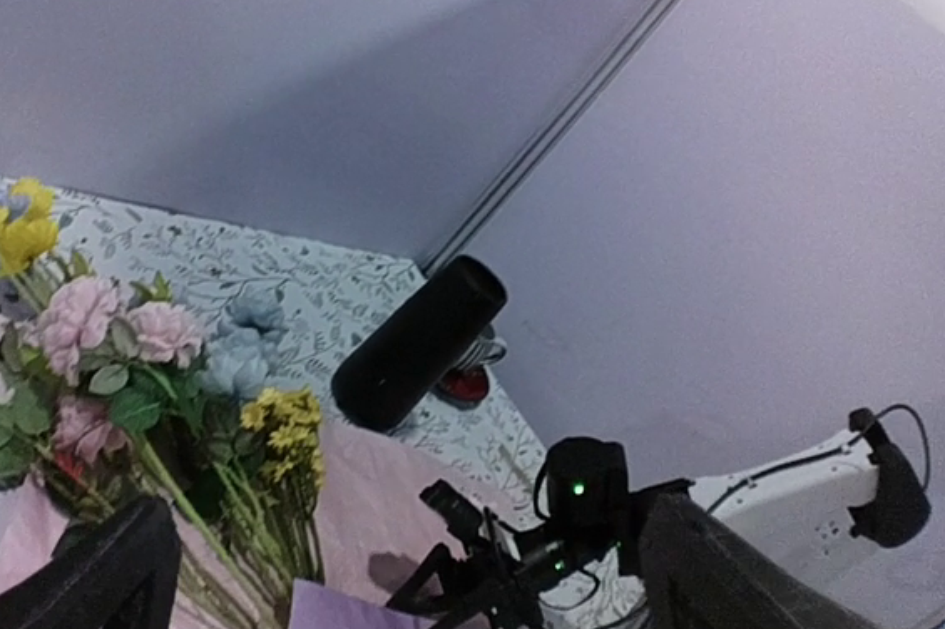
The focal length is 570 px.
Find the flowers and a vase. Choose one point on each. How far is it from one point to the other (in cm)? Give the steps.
Flowers: pixel (112, 370), depth ≈ 34.5 cm
Vase: pixel (418, 343), depth ≈ 57.7 cm
Gap in the image plane ≈ 21.2 cm
Depth gap = 57.7 - 34.5 = 23.2 cm
Total distance = √(gap in the image plane² + depth gap²) = √(21.2² + 23.2²) = 31.4 cm
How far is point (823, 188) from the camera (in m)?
0.679
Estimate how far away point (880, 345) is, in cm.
59.7
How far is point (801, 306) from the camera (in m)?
0.681
